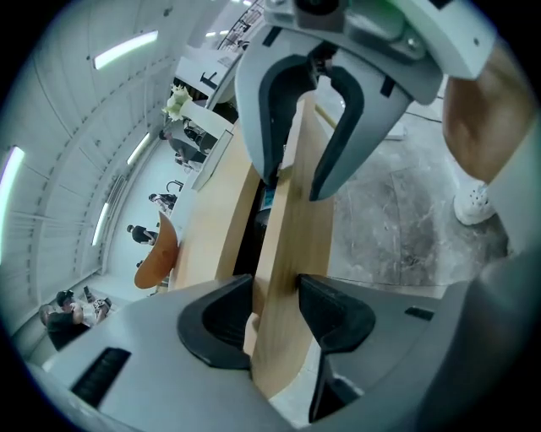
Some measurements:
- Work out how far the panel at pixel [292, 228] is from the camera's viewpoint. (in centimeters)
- around 10.4 cm
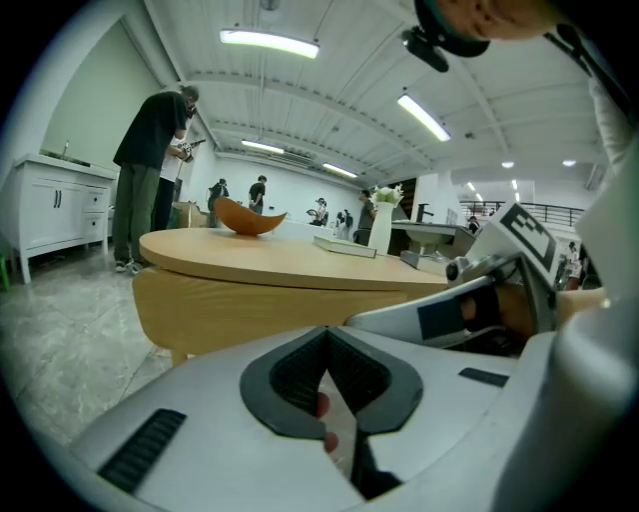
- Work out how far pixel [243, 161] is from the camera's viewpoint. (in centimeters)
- around 418.6 cm
